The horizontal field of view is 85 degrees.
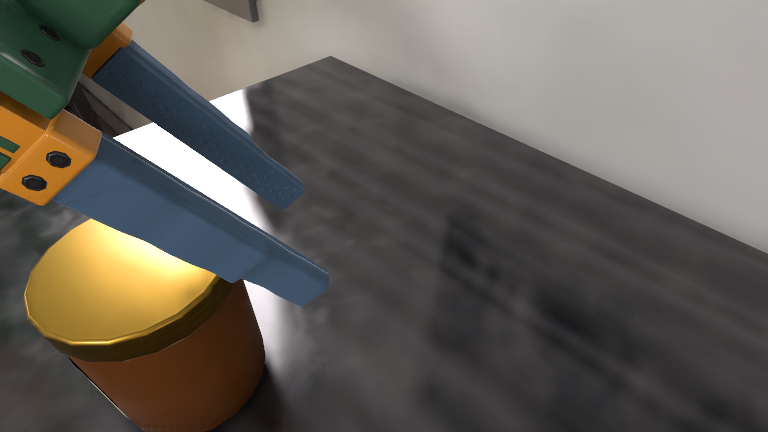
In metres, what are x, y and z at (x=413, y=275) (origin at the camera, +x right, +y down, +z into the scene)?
(0.022, 0.043, 0.307)

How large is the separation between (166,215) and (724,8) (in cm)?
40.8

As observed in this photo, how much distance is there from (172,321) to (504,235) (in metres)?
0.252

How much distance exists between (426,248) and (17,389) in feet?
0.877

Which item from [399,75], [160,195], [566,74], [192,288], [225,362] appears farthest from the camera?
[399,75]

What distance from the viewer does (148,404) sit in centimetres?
19.2

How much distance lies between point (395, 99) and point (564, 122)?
0.190 m

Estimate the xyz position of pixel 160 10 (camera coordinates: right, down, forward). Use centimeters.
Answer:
(-54.5, -50.1, 102.5)

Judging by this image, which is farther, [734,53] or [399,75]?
[399,75]

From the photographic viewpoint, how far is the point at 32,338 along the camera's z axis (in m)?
0.263

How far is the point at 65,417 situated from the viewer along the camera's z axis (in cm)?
22.9

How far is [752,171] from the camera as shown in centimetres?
35.7

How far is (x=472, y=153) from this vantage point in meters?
0.420

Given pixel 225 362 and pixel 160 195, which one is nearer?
pixel 160 195

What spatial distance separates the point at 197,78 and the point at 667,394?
114.3cm

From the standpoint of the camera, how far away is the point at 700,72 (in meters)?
0.348

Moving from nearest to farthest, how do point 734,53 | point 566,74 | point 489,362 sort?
point 489,362, point 734,53, point 566,74

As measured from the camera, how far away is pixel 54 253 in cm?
18.4

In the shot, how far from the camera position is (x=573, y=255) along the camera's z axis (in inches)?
12.79

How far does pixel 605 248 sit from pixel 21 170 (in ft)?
1.149

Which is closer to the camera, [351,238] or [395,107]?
[351,238]

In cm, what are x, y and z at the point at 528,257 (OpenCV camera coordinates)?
(11.1, 3.2, 32.2)

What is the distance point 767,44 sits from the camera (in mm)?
312
